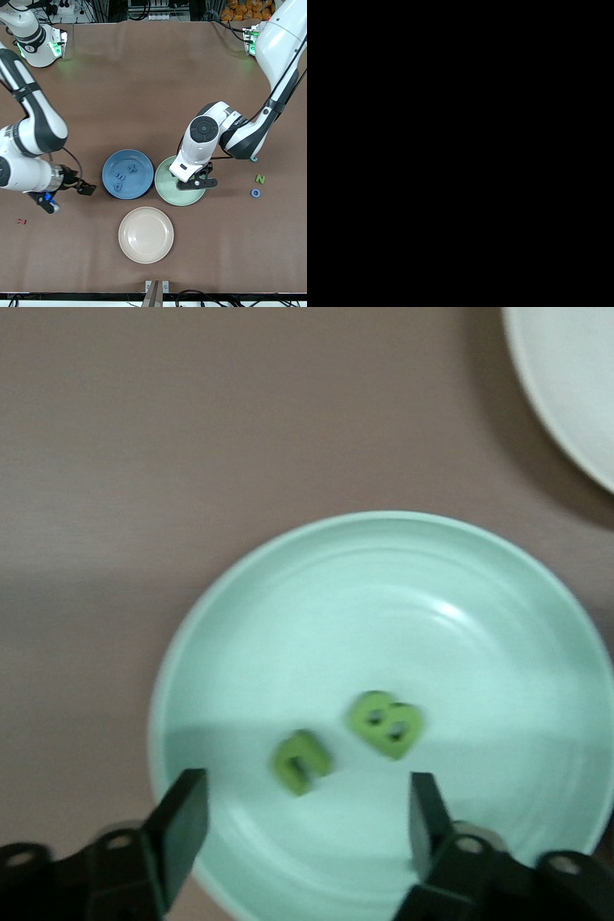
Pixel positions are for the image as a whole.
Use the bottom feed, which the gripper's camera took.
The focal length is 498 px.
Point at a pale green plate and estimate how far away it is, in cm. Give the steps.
Position in the image: (463, 615)
Endpoints: (153, 788), (601, 637)
Size in the image = √((601 - 153)² + (788 - 637)²) = 473 px
Actual size ≈ 19.8 cm
Distance from the camera = focal length × actual size / size in the image = 498 × 19.8 / 473 = 20.8 cm
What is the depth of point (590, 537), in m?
0.229
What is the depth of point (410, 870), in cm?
23.5
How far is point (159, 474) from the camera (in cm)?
22.7
